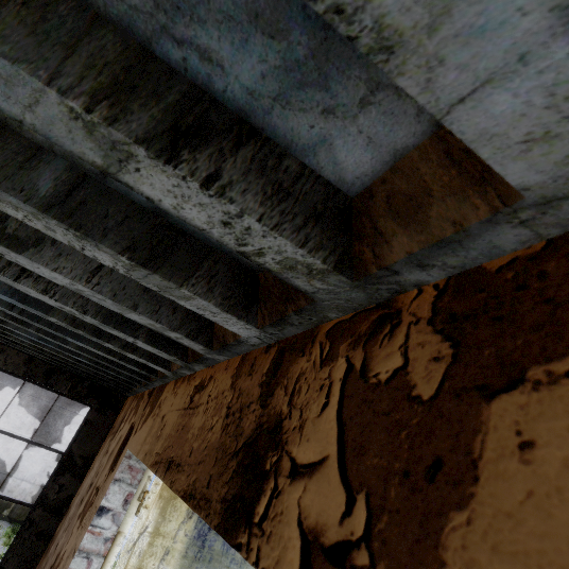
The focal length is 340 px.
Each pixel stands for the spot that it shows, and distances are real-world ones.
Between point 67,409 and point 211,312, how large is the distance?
15.7 meters

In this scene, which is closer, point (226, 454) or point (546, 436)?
point (546, 436)

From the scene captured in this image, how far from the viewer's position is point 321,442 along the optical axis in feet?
2.44

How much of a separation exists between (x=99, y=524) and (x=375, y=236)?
3372 mm

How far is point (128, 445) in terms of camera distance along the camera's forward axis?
3053mm

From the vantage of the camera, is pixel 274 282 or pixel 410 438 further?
pixel 274 282

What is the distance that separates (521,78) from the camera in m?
0.38

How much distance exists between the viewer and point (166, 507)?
2.94m

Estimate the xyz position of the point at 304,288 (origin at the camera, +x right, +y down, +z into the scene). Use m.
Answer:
(0.05, 0.01, 0.88)

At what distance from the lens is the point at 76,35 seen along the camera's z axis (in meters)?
0.61

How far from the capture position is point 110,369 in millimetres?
3669

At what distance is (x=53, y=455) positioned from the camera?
41.7ft

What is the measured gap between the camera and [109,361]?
323 centimetres

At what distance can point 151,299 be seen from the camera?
155 centimetres

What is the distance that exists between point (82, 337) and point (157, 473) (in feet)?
4.98

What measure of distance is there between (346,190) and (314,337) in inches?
17.5

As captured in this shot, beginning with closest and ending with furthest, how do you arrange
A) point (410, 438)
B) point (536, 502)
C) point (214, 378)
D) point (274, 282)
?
point (536, 502) < point (410, 438) < point (274, 282) < point (214, 378)

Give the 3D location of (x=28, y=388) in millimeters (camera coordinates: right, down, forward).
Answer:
(-10201, 4127, 12999)

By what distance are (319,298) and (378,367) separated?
0.85ft

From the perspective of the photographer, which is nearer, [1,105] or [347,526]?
[347,526]

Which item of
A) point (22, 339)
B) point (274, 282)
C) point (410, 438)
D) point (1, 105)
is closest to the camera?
point (410, 438)

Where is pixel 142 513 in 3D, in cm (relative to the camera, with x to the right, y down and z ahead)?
(-123, 198, 285)

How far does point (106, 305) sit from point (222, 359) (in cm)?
62
